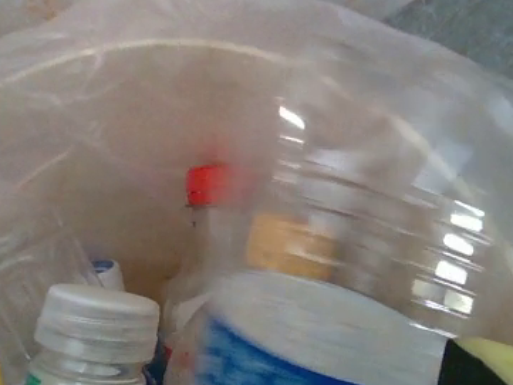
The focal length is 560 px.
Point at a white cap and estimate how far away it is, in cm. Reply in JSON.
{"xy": [85, 323], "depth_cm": 17.9}
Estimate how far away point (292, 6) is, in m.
0.168
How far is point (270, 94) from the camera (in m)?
0.189
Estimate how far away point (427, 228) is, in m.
0.149
